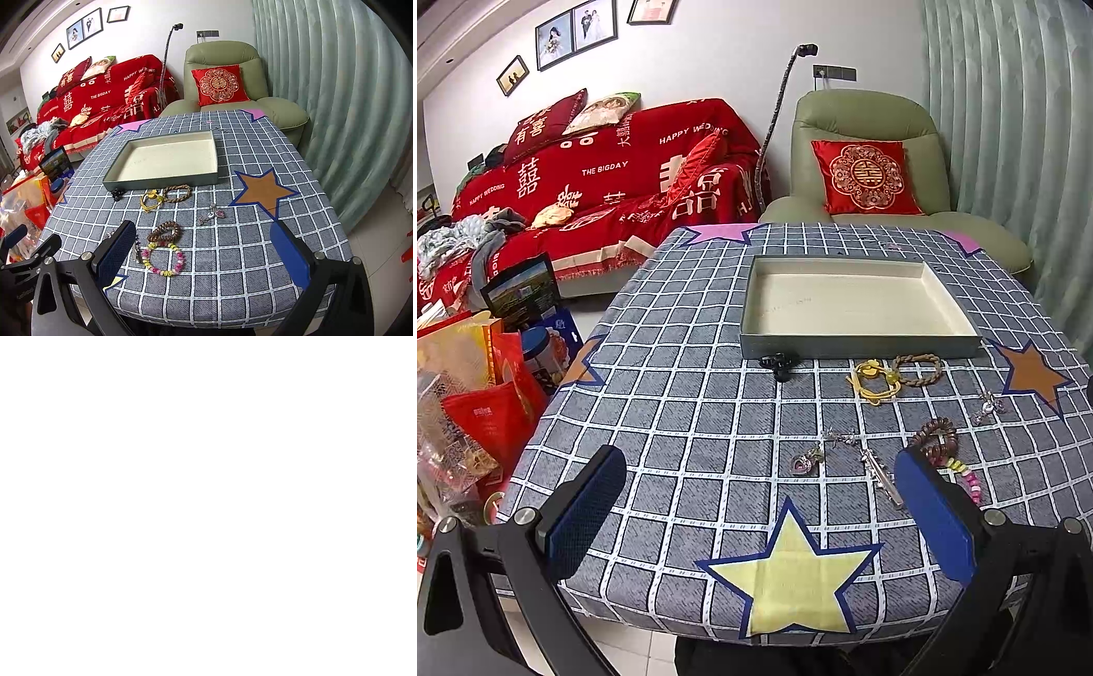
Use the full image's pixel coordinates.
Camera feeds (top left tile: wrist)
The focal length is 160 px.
* **farther from viewpoint the empty grey tray seen at (160, 182) vs the silver charm seen at (212, 214):** The empty grey tray.
* **depth at pixel (178, 202):** 12.8 in.
* **further back: pixel (194, 89) or pixel (261, 228):** Pixel (194, 89).
* **depth of pixel (281, 66):** 38.5 in.
* **pixel (260, 207) camera depth:** 11.6 in.
* **pixel (146, 58)/pixel (215, 134) closer to camera:** Pixel (215, 134).
* **3D dist pixel (281, 66) to the silver charm seen at (212, 214):** 53.9 in.
* **Distance (the empty grey tray seen at (160, 182), pixel (146, 58)):** 68.2 in.
